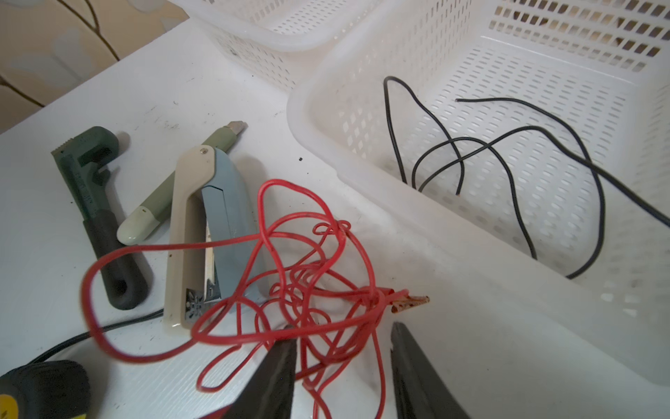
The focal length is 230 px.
Direction to move the gripper sideways, away from the stapler located at <210, 198>: right.
For the black tool handle located at <126, 288> versus the stapler located at <210, 198> in the camera frame, the vertical direction is down.
To place the white basket located at <580, 56> at the stapler located at <210, 198>, the robot would have to move it horizontally to the left in the image.
The sideways direction that takes the gripper toward the black tool handle located at <126, 288> is left.
